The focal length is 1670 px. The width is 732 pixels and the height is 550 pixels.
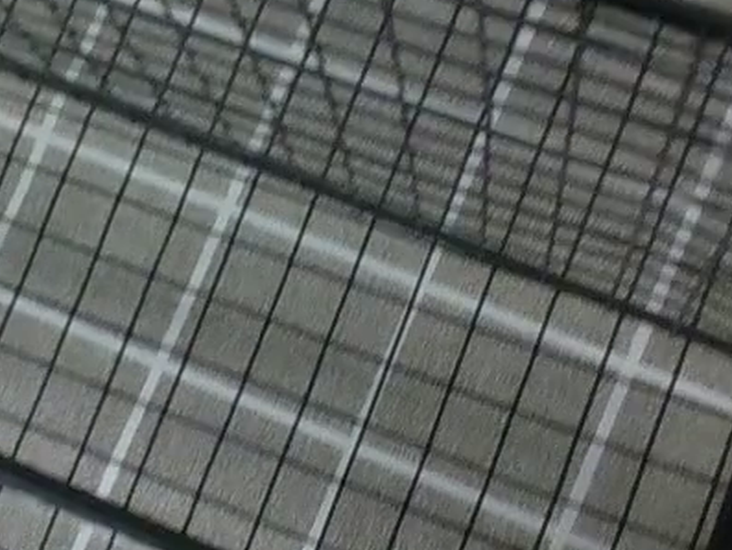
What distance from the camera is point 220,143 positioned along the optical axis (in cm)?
38.7

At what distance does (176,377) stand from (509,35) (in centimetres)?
11.1

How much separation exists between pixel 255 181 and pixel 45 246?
51 millimetres

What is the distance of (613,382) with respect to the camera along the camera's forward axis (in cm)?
37.9

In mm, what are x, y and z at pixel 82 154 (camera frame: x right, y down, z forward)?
(-67, -29, 391)

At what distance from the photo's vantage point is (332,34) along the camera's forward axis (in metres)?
0.397

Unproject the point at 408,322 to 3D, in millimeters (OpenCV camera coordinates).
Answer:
(9, 11, 383)

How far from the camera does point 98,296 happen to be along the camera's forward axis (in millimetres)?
382

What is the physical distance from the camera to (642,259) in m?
0.382

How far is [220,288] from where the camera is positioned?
0.383m

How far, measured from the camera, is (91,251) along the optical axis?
0.383 m

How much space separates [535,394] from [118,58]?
4.93 inches

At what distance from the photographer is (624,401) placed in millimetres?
378

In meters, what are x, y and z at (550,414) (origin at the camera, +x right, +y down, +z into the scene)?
(0.040, 0.031, 0.378)

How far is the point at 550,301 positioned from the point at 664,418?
35 millimetres

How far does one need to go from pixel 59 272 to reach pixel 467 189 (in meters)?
0.096

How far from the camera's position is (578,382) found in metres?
0.379
